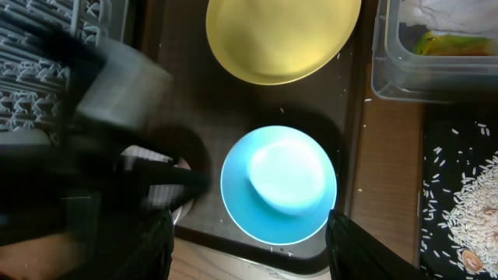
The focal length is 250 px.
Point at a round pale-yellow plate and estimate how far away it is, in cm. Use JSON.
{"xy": [275, 38], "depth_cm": 31.1}
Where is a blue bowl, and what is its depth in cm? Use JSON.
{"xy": [278, 229], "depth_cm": 28.1}
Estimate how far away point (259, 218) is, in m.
0.292
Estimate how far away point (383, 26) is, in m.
0.270
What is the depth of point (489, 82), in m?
0.199
